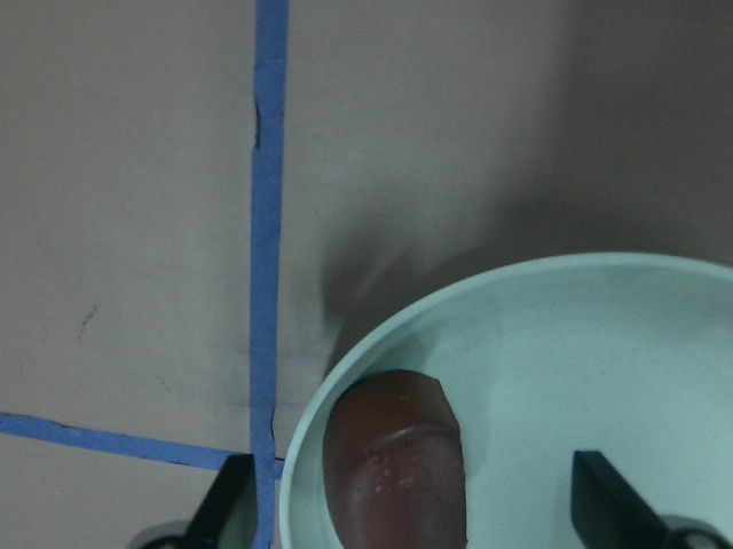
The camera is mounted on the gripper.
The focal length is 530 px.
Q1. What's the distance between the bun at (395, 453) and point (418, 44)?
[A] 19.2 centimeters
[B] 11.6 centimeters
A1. B

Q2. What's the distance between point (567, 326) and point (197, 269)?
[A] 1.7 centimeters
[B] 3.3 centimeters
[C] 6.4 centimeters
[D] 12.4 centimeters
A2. D

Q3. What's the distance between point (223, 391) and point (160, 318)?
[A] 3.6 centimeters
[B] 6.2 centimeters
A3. A

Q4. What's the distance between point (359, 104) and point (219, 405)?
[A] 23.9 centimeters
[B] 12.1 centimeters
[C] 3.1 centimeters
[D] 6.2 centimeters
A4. B

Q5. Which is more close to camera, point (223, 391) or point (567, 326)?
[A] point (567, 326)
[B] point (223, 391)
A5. A

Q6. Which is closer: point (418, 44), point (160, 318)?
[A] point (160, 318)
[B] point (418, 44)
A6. B

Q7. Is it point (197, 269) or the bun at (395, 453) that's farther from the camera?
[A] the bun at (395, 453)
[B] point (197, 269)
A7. B

